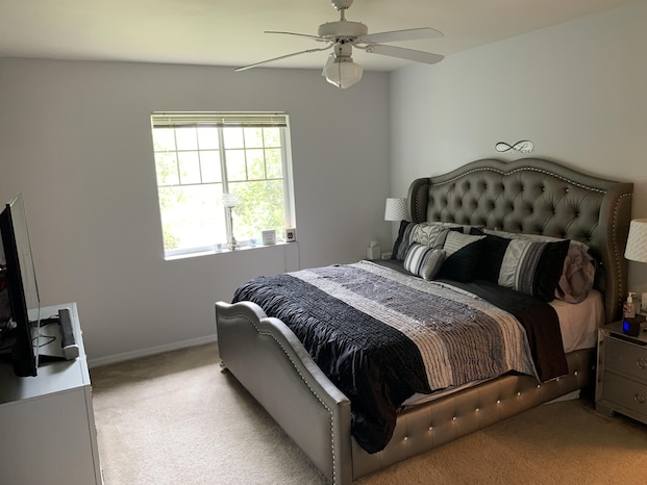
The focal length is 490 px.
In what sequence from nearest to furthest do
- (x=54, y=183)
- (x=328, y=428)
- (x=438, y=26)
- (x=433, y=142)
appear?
(x=328, y=428)
(x=438, y=26)
(x=54, y=183)
(x=433, y=142)

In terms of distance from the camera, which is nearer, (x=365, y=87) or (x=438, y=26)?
(x=438, y=26)

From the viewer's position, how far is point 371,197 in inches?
194

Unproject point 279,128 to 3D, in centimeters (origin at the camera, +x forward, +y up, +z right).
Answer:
(447, 105, -40)

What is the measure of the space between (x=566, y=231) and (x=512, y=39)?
1.47 meters

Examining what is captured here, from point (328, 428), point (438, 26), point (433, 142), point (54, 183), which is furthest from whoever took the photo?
point (433, 142)

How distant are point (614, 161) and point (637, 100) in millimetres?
371

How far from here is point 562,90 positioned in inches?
128

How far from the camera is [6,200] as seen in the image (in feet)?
11.5

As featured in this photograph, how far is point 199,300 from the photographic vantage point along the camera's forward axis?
4238 mm

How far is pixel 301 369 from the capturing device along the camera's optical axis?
7.99 feet

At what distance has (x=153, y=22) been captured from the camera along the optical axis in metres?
2.67

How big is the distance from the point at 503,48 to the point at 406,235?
5.21 feet

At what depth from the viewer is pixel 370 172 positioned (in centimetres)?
489

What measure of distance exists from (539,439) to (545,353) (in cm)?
47

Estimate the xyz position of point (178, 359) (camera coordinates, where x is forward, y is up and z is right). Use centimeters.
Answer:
(395, -95, -118)

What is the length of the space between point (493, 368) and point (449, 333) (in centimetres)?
34

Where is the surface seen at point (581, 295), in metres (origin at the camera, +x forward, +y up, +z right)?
(2.94, -0.32, 1.56)

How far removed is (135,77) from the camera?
377 cm

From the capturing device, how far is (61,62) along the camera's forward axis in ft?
11.6

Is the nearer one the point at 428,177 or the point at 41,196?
the point at 41,196

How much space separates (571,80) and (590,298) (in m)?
1.42

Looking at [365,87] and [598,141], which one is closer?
[598,141]
